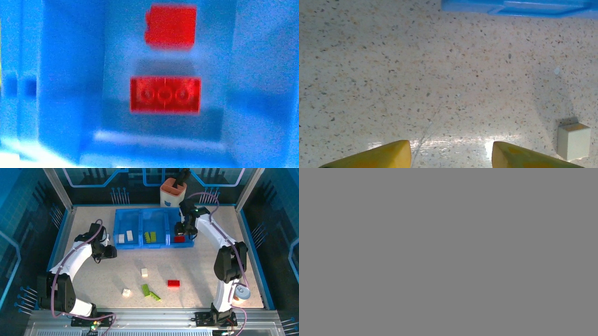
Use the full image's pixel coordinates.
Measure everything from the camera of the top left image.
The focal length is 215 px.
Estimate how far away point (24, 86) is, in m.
0.113
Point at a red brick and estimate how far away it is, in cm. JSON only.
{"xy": [165, 95], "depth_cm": 19.6}
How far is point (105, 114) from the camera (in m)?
0.222
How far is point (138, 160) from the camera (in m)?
0.172
